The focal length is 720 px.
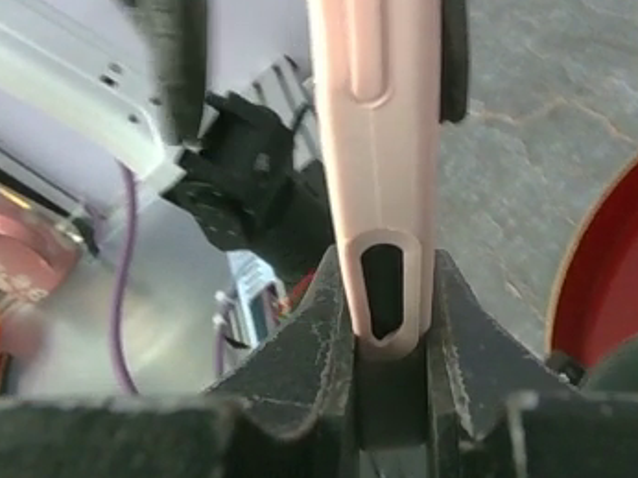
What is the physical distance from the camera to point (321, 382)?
85 mm

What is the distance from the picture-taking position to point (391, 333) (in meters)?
0.10

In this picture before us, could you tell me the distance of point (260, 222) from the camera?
0.50 meters

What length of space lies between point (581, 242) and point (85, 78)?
1.005 feet

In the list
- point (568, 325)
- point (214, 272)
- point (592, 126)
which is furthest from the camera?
point (214, 272)

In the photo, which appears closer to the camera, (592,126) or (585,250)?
(585,250)

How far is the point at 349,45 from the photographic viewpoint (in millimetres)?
66

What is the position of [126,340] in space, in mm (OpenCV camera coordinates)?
(-175, 92, 705)

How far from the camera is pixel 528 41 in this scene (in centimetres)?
55.4

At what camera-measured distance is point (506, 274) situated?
1.487 feet

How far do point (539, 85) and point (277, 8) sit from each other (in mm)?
361

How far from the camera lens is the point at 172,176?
0.47 meters

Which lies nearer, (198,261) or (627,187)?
(627,187)

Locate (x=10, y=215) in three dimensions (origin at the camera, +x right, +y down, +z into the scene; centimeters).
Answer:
(-31.1, -2.7, 77.3)

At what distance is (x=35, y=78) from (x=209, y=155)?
11.1 cm

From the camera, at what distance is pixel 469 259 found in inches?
18.90

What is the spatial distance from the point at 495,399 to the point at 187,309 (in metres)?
0.60

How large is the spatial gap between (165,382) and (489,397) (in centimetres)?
57.7

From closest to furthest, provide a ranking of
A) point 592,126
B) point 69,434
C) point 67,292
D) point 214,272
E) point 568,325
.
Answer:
1. point 69,434
2. point 568,325
3. point 592,126
4. point 214,272
5. point 67,292

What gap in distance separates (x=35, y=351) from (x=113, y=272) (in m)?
0.11

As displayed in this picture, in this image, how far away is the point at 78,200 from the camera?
844 millimetres

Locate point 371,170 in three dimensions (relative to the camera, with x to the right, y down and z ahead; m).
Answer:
(0.006, -0.007, 0.078)
